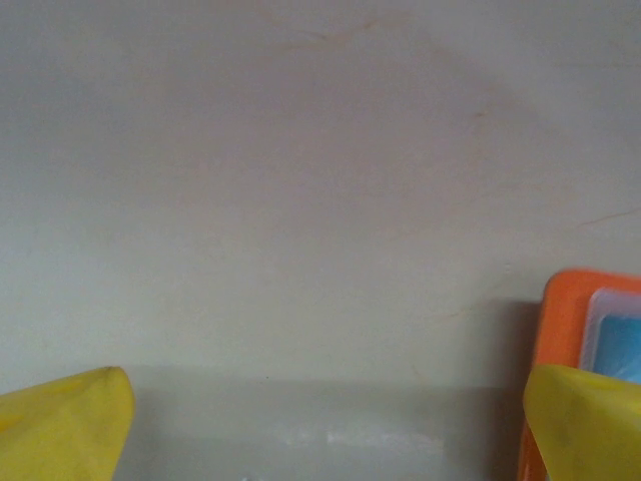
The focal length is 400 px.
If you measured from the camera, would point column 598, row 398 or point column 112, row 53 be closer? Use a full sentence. In this photo, of point column 598, row 398 and point column 112, row 53, the one closer to the camera is point column 598, row 398.
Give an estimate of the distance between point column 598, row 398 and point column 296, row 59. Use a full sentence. Measured point to point, point column 598, row 398 and point column 296, row 59 are 11.0 centimetres apart.
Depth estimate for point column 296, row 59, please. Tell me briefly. Point column 296, row 59 sits 11.6 centimetres from the camera.
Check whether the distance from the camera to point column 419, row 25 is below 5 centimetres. no
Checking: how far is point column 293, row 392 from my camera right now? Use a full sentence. The range from the camera to point column 293, row 392 is 11.7 centimetres.
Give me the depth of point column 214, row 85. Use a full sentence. The camera sees point column 214, row 85 at a depth of 11.6 centimetres.
